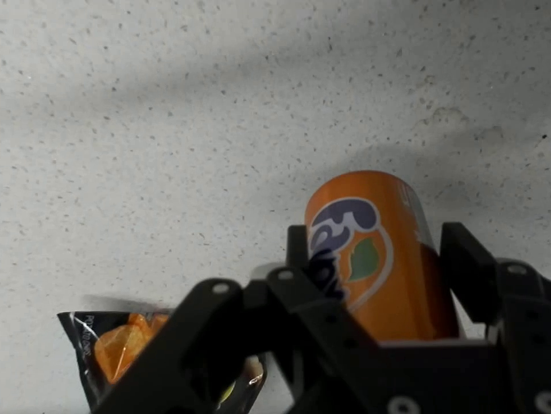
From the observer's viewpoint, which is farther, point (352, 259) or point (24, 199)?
point (24, 199)

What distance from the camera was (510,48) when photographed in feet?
0.691

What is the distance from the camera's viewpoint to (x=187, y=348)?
0.310 feet

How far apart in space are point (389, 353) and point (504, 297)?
3.5 cm

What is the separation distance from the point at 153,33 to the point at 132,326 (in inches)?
8.70

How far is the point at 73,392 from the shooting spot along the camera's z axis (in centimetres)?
44.6

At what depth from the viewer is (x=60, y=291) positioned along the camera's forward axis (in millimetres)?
354

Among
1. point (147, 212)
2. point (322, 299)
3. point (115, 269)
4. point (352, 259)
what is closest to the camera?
point (322, 299)

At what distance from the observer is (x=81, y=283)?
34.6cm

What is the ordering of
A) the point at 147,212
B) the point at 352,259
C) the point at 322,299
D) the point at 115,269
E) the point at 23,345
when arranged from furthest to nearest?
the point at 23,345 > the point at 115,269 > the point at 147,212 > the point at 352,259 > the point at 322,299

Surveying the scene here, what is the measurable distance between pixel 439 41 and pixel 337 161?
0.087 m

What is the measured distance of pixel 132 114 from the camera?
0.254 m

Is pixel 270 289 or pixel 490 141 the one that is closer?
pixel 270 289

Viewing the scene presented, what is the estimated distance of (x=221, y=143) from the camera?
0.260m

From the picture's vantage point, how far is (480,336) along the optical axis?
0.972 feet

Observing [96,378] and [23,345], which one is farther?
[23,345]

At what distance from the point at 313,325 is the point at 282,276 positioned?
0.100 ft

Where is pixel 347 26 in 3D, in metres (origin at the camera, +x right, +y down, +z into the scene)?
(0.037, -0.091, 0.212)

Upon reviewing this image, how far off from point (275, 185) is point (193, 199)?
57mm

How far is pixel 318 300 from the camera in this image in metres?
0.103

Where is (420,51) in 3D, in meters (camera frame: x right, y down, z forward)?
(0.076, -0.081, 0.216)

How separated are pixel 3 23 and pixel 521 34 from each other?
10.52 inches

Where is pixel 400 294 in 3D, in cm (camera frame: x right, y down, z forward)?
(3.9, 2.7, 13.0)
